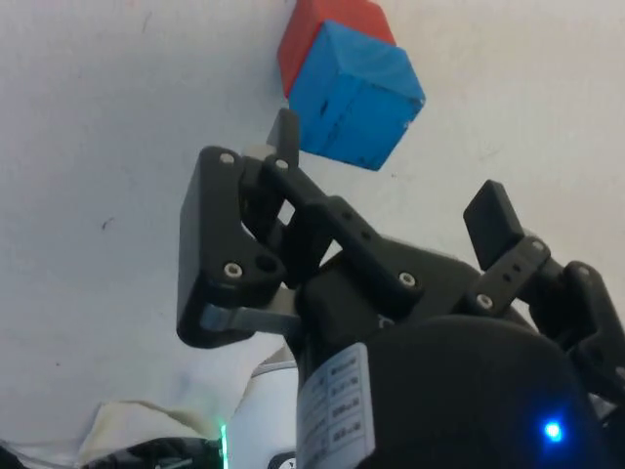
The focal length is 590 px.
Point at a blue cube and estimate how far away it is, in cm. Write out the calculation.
Pixel: (355, 92)
Edge pixels: (332, 159), (380, 41)
Apparent size = sqrt((380 - 332)^2 + (159 - 41)^2) = 127 px
Physical size ≈ 6.5 cm
Depth = focal length * physical size / apparent size = 590 * 6.5 / 127 = 30.2 cm
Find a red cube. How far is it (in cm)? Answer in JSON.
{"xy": [304, 31], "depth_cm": 32.4}
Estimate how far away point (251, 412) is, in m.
0.606
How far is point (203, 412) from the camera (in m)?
0.659
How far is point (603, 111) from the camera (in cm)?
43.8
